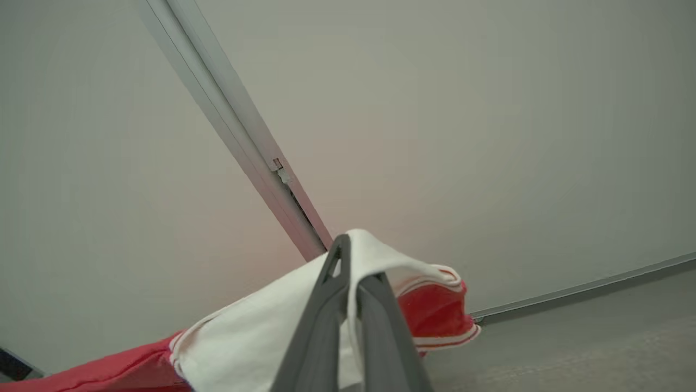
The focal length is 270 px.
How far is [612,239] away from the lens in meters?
0.40

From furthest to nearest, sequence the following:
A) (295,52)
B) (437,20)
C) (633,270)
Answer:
(633,270) → (295,52) → (437,20)

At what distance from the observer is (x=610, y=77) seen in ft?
0.98

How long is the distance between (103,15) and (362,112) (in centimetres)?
38.8

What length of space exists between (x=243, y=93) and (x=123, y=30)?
18.4 cm

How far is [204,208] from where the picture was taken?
472 mm

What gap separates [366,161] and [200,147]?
265mm

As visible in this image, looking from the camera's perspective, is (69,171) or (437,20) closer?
(437,20)

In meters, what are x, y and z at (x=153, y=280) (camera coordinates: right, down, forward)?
(-0.402, 0.128, 0.547)

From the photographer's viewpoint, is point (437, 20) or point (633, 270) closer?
point (437, 20)

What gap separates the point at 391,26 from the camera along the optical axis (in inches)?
12.40

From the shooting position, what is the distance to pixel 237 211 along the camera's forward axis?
0.47 metres

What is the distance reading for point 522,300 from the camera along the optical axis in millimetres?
495

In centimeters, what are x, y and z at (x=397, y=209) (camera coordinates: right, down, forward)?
(8.2, -1.5, 44.0)

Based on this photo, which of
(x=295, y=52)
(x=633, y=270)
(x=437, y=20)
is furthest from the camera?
(x=633, y=270)

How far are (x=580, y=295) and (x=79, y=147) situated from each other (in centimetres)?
91.2

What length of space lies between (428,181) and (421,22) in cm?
20.2

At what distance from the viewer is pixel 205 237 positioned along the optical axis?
49.7 cm

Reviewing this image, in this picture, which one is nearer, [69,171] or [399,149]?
[399,149]

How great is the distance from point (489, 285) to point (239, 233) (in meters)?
0.47

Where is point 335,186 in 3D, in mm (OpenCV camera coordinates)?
(-21, -53, 438)

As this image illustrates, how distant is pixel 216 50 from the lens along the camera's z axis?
0.37 m

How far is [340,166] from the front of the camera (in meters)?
0.42
